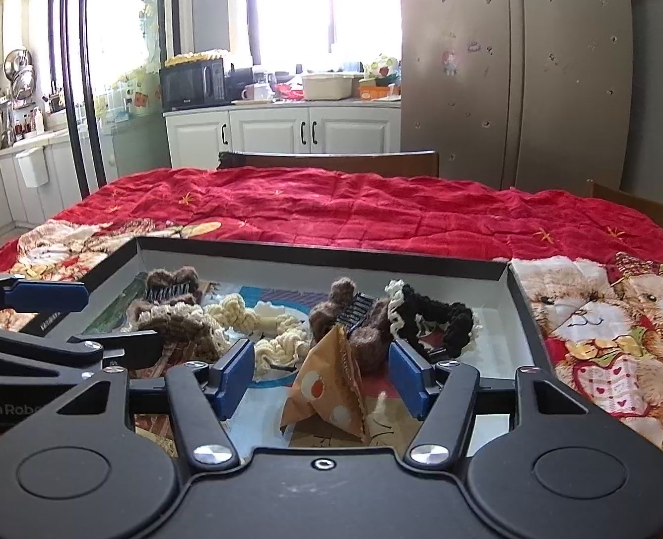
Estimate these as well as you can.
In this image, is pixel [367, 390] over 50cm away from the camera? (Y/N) N
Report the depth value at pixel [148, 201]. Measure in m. Maybe 0.486m.
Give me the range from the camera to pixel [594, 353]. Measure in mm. 210mm from the camera.
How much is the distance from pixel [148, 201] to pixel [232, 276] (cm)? My estimate is 28.6cm.
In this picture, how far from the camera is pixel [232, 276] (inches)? I'd estimate 11.6in.
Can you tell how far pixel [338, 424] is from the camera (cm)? Roughly 16.4cm.
